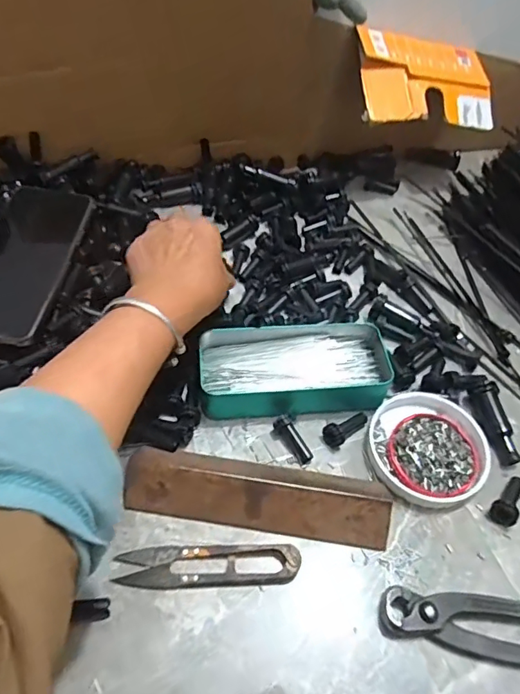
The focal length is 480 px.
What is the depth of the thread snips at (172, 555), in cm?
31.3
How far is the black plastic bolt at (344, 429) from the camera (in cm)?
38.0
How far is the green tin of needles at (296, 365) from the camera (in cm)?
39.8
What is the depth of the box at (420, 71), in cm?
54.2
